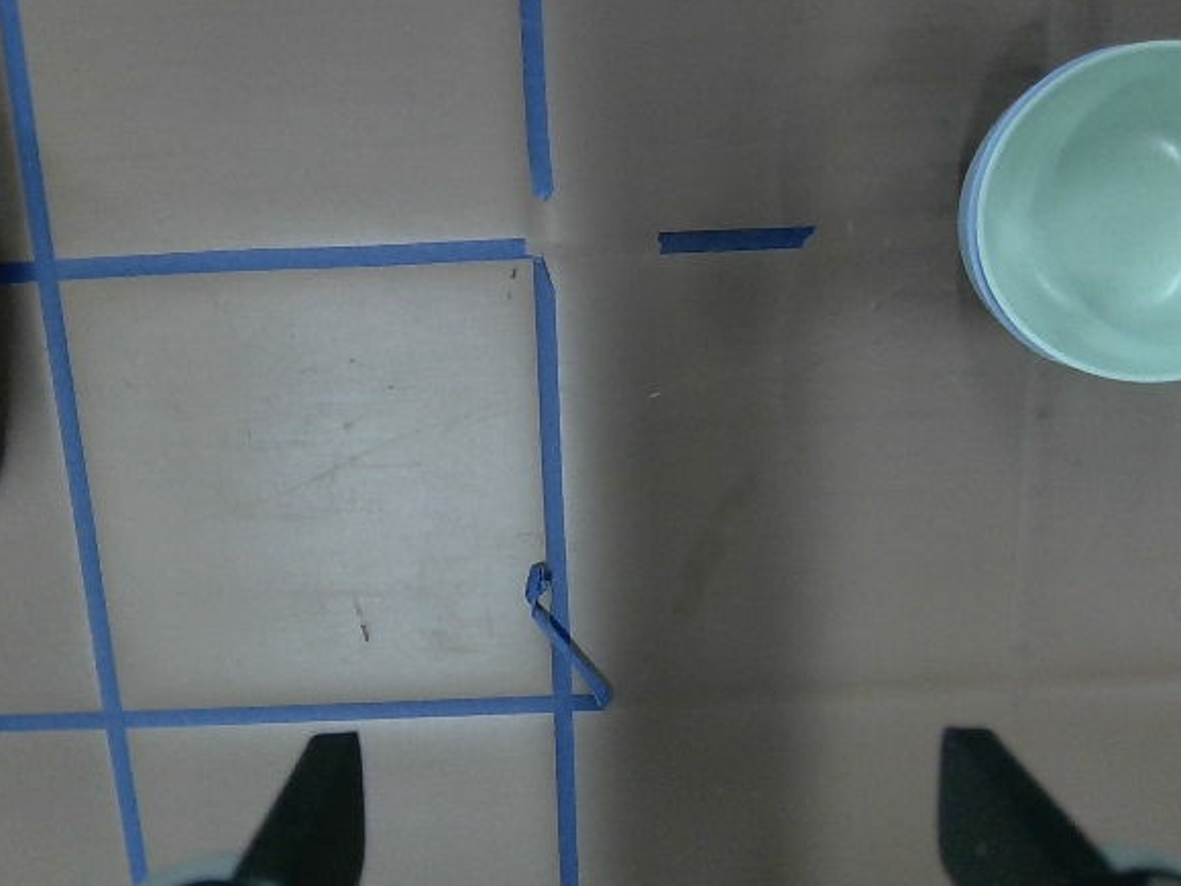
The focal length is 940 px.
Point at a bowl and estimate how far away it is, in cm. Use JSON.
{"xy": [1096, 188], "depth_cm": 43.7}
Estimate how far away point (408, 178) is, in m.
0.446
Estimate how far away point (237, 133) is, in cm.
44.2
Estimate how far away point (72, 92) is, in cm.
43.8
